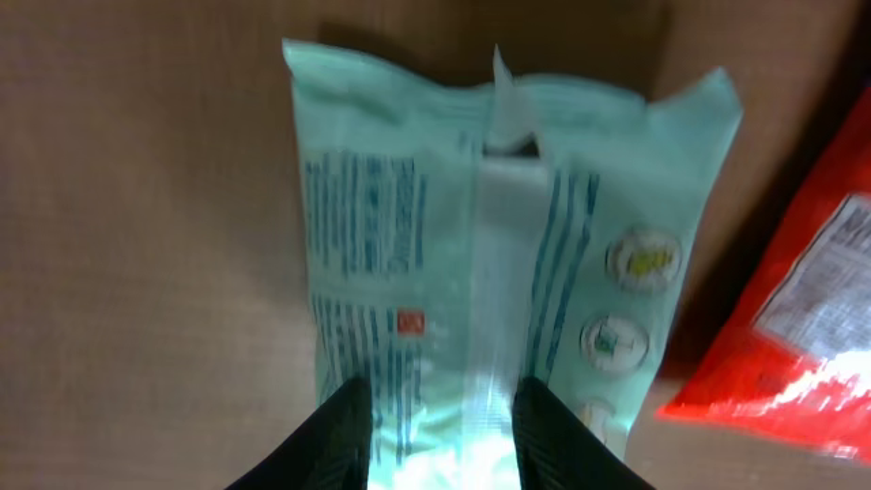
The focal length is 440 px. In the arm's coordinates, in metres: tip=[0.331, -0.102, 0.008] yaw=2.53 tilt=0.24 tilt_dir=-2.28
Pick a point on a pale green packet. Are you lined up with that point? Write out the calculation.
Pale green packet: at (442, 300)
Going straight down, the gripper lands at: (434, 402)
Gap right in the picture ≈ 0.001 m
Gap up in the picture ≈ 0.026 m
Picture right, in the arm's axes = (cos(yaw), sin(yaw)) = (cos(2.53), sin(2.53)) = (-0.819, 0.574)
Picture up, in the arm's axes = (-sin(yaw), cos(yaw)) = (-0.574, -0.819)
Move = gap right * picture right + gap up * picture up = 0.001 * (-0.819, 0.574) + 0.026 * (-0.574, -0.819) = (-0.016, -0.021) m
New position = tip + move = (0.331, -0.102) + (-0.016, -0.021) = (0.315, -0.123) m
Distance to move = sqrt((-0.016)^2 + (-0.021)^2) = 0.026 m
Lined up (within 0.02 m)? 0.026 >= 0.02, so no
